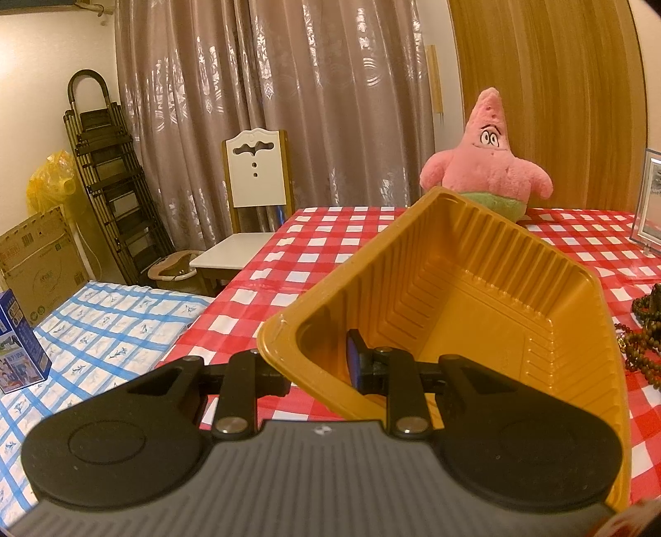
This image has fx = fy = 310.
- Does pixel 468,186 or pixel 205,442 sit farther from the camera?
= pixel 468,186
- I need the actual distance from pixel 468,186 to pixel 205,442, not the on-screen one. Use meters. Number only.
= 0.503
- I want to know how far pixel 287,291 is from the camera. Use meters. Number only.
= 0.376
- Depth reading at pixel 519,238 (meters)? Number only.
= 0.261
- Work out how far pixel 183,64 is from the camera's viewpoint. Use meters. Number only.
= 1.336
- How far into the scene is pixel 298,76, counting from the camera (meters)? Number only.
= 1.290
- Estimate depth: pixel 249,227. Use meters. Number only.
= 1.666
